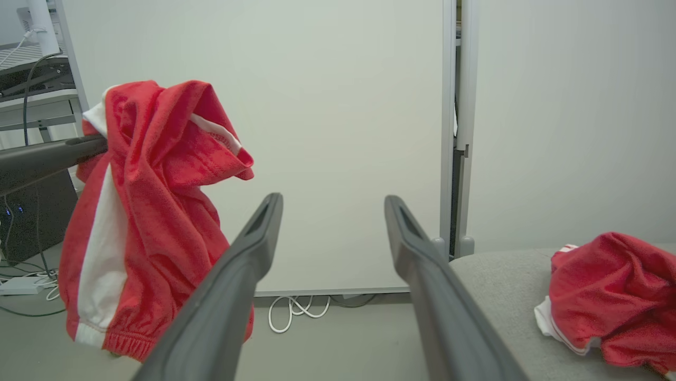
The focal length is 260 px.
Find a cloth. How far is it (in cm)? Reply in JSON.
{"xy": [146, 245], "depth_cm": 15.7}
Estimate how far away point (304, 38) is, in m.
0.615
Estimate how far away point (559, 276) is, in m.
0.267
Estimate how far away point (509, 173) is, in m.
0.668
